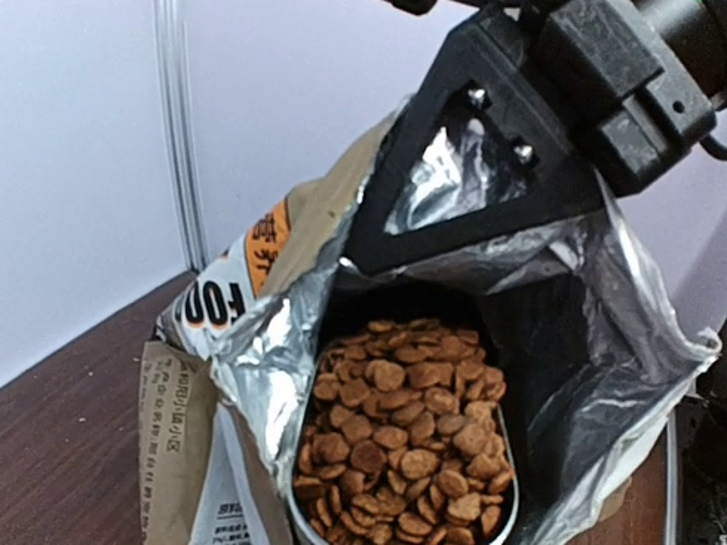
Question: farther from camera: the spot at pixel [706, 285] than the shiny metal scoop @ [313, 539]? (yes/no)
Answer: yes

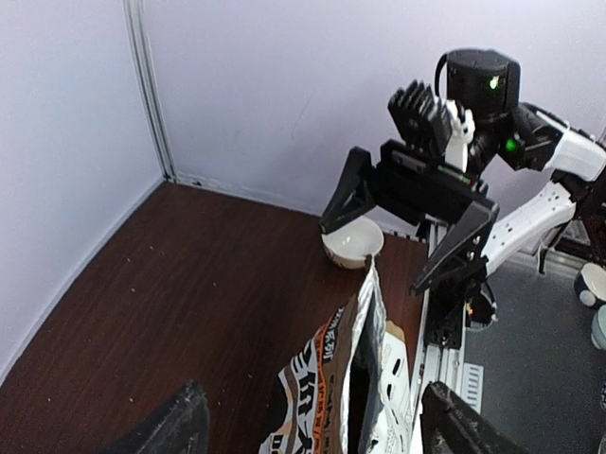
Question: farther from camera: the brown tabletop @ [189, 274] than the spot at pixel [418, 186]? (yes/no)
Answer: yes

